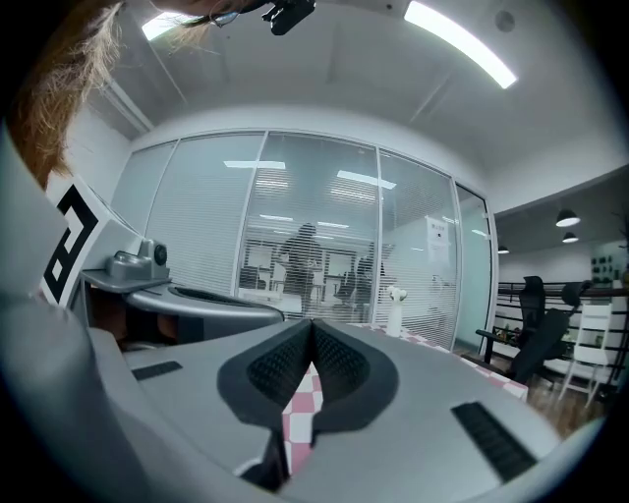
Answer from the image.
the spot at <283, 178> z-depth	1121 millimeters
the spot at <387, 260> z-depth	1116 millimeters
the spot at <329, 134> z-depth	1191 millimeters
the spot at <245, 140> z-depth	1138 millimeters
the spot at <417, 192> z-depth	1222 millimeters
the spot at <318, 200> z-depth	1124 millimeters
